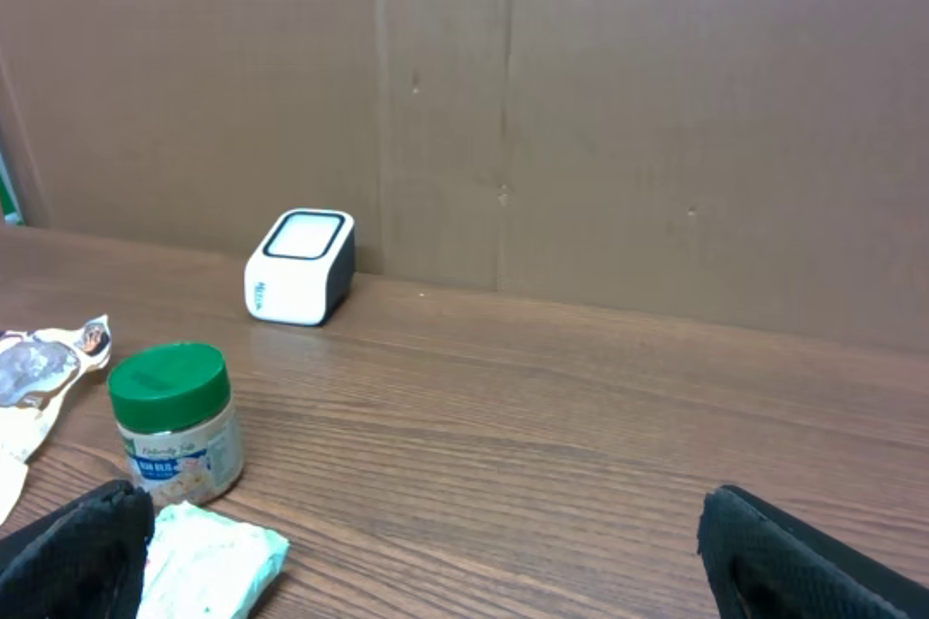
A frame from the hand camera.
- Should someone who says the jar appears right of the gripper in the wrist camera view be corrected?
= yes
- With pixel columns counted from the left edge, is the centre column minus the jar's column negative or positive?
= positive
